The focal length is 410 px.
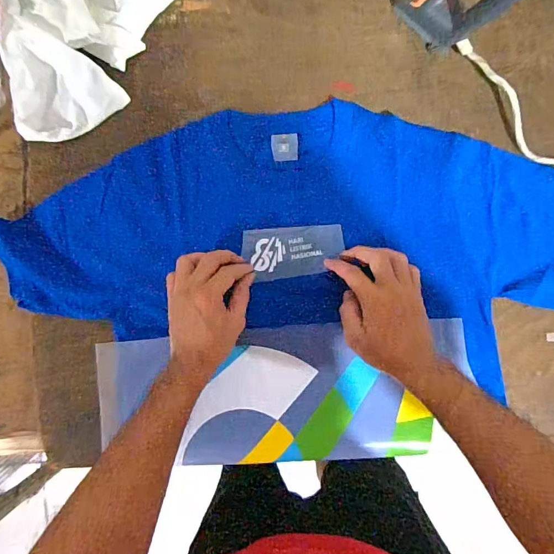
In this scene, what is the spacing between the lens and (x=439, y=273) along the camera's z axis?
492 millimetres

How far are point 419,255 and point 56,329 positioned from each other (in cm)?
45.4

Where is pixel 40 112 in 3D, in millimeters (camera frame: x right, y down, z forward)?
(-304, -212, 508)

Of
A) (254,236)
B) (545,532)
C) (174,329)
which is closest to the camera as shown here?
(545,532)

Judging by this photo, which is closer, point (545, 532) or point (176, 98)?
point (545, 532)

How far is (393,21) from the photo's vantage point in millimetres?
523

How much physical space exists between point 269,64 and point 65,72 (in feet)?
0.850

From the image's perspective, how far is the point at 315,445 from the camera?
484 mm

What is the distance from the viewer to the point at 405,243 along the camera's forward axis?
498mm

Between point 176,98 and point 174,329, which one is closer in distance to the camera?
point 174,329

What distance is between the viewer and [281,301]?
50.4 cm

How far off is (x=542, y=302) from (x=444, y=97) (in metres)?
0.278

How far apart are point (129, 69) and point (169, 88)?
0.060 m

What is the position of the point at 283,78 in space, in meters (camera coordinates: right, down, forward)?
(0.008, -0.259, 0.525)

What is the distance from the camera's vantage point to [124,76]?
519 mm

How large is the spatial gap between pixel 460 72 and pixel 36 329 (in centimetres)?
62.3

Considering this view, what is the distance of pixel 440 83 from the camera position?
51.9 centimetres

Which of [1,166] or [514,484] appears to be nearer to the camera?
[514,484]

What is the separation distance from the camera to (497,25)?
0.527 metres

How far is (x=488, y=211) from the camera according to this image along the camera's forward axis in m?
0.503

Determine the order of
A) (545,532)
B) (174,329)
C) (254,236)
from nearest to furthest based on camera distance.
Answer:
(545,532)
(174,329)
(254,236)

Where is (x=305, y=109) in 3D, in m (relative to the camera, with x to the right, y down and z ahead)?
(0.036, -0.213, 0.514)

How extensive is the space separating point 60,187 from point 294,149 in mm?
304
